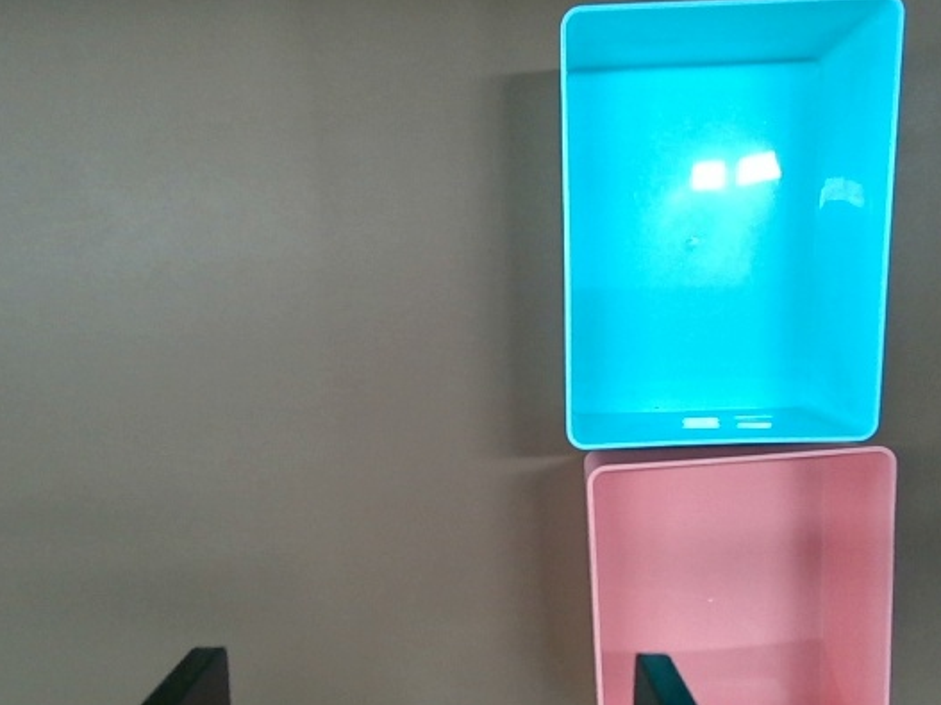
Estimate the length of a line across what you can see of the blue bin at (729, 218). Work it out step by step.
Real size ≈ 25.0 cm
Opposite edges: (564, 225), (890, 218)
Size in pixels = √((890 - 564)² + (225 - 218)²) = 326 px
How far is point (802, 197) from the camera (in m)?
0.59
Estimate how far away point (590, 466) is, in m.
0.59
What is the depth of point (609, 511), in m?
0.64
